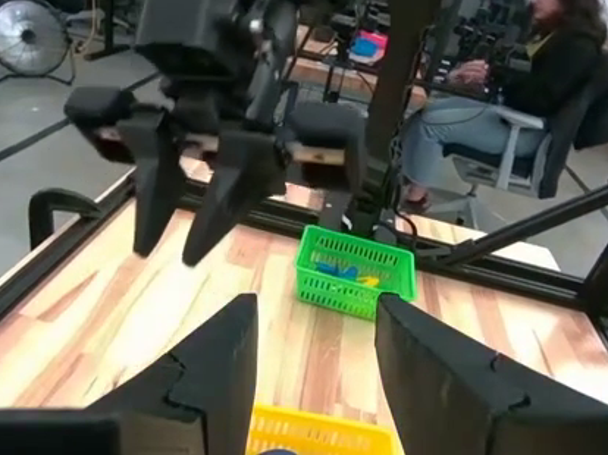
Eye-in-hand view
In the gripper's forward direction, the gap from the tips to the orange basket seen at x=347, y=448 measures 22.1 cm.
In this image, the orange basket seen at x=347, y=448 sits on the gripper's right.
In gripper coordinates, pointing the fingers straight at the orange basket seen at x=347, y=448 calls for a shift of 5.0 cm to the right and 25.8 cm down.
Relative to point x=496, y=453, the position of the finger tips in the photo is higher.
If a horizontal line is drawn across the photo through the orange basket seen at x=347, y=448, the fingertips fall above it.
